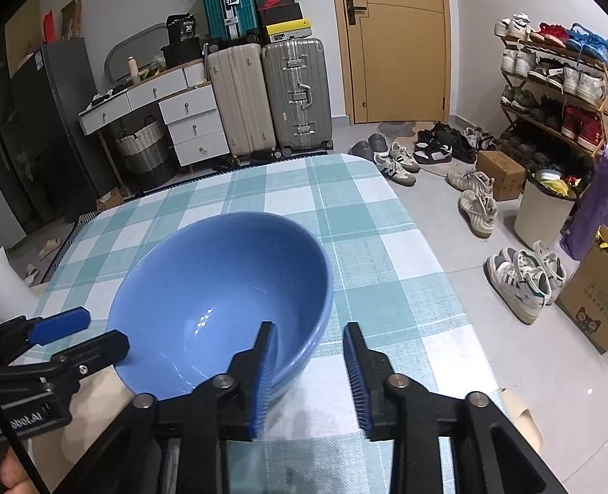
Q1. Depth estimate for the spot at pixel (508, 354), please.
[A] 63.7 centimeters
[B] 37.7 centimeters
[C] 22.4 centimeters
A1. [A] 63.7 centimeters

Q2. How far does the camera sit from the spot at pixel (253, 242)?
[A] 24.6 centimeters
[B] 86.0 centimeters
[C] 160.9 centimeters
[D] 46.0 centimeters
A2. [A] 24.6 centimeters

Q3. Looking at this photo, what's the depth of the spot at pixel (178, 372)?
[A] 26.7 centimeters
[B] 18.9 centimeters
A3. [B] 18.9 centimeters

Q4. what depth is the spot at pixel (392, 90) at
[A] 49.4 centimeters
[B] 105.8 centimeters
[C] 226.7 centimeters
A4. [C] 226.7 centimeters

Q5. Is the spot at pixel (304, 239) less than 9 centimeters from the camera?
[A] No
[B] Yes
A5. [A] No

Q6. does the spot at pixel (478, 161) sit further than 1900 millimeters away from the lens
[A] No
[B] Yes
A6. [A] No

